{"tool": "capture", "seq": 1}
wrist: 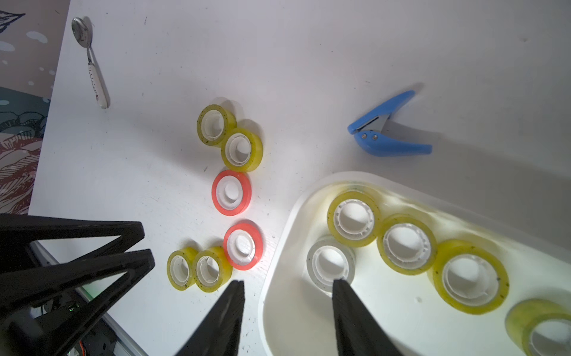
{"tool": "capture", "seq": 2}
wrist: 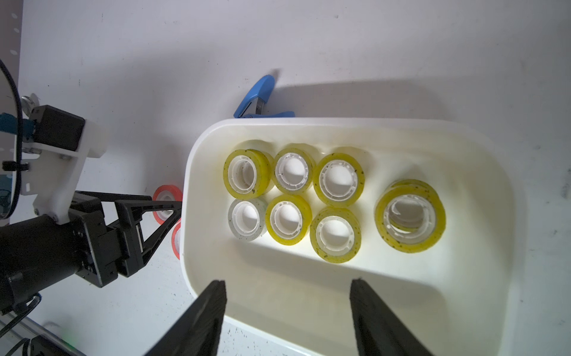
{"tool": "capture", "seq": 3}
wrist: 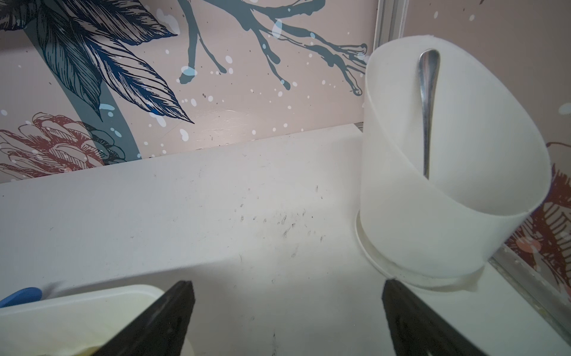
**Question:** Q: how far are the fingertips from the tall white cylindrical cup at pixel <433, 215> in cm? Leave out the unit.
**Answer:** 10.9

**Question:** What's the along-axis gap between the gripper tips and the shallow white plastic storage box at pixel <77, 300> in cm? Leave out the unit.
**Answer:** 3.1

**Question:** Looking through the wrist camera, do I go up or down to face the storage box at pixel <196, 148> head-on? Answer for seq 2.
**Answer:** up

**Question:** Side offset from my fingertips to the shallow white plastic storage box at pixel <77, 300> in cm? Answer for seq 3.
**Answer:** 15.6 to the left

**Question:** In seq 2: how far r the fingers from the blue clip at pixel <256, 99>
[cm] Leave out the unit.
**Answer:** 18.4

